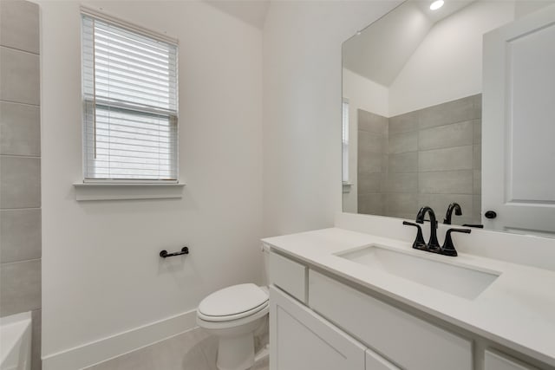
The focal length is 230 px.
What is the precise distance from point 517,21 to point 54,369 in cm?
276

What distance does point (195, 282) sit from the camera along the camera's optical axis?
1.80m

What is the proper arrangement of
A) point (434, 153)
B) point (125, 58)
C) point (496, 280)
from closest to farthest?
point (496, 280) < point (434, 153) < point (125, 58)

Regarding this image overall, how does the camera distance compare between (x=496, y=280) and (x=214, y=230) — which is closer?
(x=496, y=280)

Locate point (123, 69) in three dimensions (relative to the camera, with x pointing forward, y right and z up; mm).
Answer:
(1507, -1027, 769)

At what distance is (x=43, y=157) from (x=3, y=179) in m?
0.20

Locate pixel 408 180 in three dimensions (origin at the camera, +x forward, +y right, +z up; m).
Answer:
(1.12, 0.65, 0.02)

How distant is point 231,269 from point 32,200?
1.36m

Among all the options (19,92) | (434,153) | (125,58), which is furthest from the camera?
(125,58)

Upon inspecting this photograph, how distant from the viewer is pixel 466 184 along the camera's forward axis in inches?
35.8

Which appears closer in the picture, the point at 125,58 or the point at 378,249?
the point at 378,249

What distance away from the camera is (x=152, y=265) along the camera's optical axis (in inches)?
64.2

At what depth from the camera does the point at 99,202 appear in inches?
56.9

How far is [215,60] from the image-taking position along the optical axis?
1.88 m

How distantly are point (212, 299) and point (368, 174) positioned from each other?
1.22m

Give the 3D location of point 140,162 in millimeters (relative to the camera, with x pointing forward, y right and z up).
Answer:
(1571, -956, 157)

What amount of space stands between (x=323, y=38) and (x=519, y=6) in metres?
0.96

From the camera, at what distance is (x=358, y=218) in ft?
4.25

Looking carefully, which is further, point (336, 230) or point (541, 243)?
point (336, 230)

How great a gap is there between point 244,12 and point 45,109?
1.63 meters

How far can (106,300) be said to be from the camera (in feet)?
4.86

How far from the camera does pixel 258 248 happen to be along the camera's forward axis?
212 centimetres

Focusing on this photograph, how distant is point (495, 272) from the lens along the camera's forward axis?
718 mm
